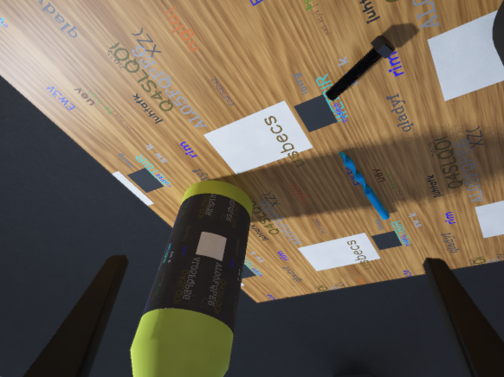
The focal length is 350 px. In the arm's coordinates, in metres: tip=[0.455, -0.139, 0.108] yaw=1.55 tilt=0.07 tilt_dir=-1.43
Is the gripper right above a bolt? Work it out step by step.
Bolt: pixel (362, 66)
Going straight down, the gripper lands at: (288, 68)
Offset right in the picture ≈ 0.044 m
Offset up in the picture ≈ 0.007 m
Picture right, in the arm's axes = (cos(yaw), sin(yaw)) = (cos(1.55), sin(1.55)) = (0.021, 1.000)
Picture up, in the arm's axes = (-sin(yaw), cos(yaw)) = (-1.000, 0.021)
Move = offset right * picture right + offset up * picture up = 0.044 * (0.021, 1.000) + 0.007 * (-1.000, 0.021) = (-0.006, 0.044) m
New position = tip + move = (0.455, -0.139) + (-0.006, 0.044) = (0.449, -0.095) m
Distance to move = sqrt((-0.006)^2 + 0.044^2) = 0.044 m
Lined up (within 0.02 m)? 0.044 >= 0.02, so no
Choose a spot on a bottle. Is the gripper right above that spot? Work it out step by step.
Bottle: pixel (195, 291)
Going straight down, the gripper lands at: (288, 68)
Offset right in the picture ≈ -0.055 m
Offset up in the picture ≈ -0.108 m
Picture right, in the arm's axes = (cos(yaw), sin(yaw)) = (cos(1.55), sin(1.55)) = (0.021, 1.000)
Picture up, in the arm's axes = (-sin(yaw), cos(yaw)) = (-1.000, 0.021)
Move = offset right * picture right + offset up * picture up = -0.055 * (0.021, 1.000) + (-0.108) * (-1.000, 0.021) = (0.107, -0.057) m
New position = tip + move = (0.455, -0.139) + (0.107, -0.057) = (0.562, -0.196) m
Distance to move = sqrt(0.107^2 + (-0.057)^2) = 0.121 m
Lined up (within 0.02 m)? 0.121 >= 0.02, so no
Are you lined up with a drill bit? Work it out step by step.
Drill bit: pixel (365, 187)
Going straight down, the gripper lands at: (288, 68)
Offset right in the picture ≈ 0.064 m
Offset up in the picture ≈ -0.100 m
Picture right, in the arm's axes = (cos(yaw), sin(yaw)) = (cos(1.55), sin(1.55)) = (0.021, 1.000)
Picture up, in the arm's axes = (-sin(yaw), cos(yaw)) = (-1.000, 0.021)
Move = offset right * picture right + offset up * picture up = 0.064 * (0.021, 1.000) + (-0.100) * (-1.000, 0.021) = (0.101, 0.062) m
New position = tip + move = (0.455, -0.139) + (0.101, 0.062) = (0.556, -0.077) m
Distance to move = sqrt(0.101^2 + 0.062^2) = 0.119 m
Lined up (within 0.02 m)? 0.119 >= 0.02, so no
